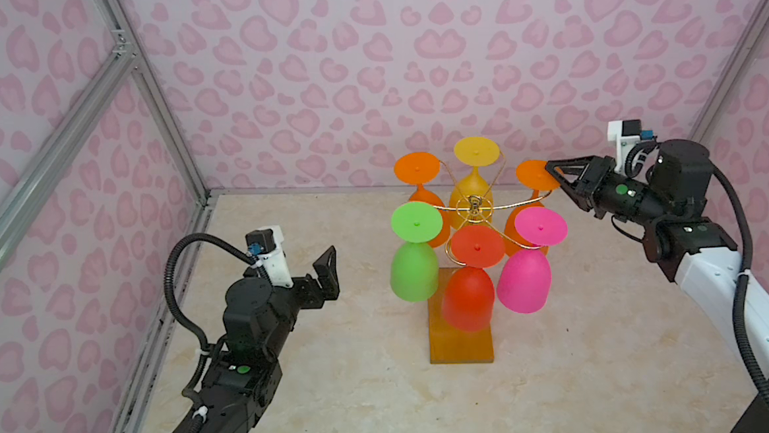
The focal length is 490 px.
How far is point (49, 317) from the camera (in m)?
0.77
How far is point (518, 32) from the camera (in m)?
0.96
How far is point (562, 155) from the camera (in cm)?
119.8
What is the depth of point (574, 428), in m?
0.86
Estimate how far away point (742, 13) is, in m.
0.94
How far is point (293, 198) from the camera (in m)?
1.22
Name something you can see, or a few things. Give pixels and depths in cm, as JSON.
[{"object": "red wine glass", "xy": [469, 290], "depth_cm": 74.0}, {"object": "yellow wine glass", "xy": [471, 203], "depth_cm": 75.5}, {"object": "amber wooden rack base", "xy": [446, 343], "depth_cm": 94.1}, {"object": "green wine glass", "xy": [415, 259], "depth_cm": 77.1}, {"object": "aluminium diagonal frame bar", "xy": [115, 65], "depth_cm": 88.8}]
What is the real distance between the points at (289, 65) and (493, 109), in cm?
44.6
